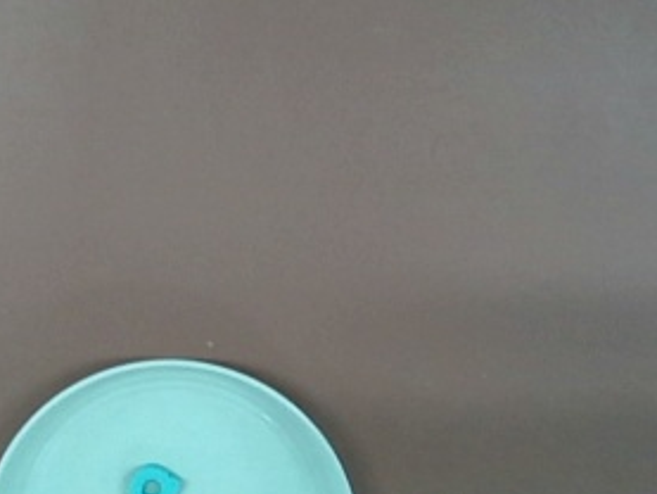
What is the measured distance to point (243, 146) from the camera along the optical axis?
485mm

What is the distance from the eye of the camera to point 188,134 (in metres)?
0.481

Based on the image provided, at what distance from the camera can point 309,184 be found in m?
0.492

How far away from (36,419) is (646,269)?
333 millimetres

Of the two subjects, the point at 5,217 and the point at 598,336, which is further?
the point at 598,336

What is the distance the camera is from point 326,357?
505 millimetres

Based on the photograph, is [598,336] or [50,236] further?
[598,336]

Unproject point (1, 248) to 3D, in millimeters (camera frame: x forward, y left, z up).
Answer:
(476, 175, -1)

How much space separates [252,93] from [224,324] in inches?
4.89

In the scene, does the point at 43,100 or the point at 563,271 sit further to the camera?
the point at 563,271

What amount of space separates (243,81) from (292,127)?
36 millimetres

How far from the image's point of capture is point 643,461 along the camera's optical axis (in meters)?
0.534

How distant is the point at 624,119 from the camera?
509 millimetres

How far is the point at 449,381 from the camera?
51.5 centimetres

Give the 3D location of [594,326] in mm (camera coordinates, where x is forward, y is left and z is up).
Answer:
(521, -141, -42)

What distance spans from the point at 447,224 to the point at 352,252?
0.174 feet

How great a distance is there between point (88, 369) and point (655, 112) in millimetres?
333

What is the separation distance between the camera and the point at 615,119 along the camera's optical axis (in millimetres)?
508

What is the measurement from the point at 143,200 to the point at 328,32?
13.2cm

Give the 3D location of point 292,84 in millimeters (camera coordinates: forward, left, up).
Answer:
(484, 19, 86)

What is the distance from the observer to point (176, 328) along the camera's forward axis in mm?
493
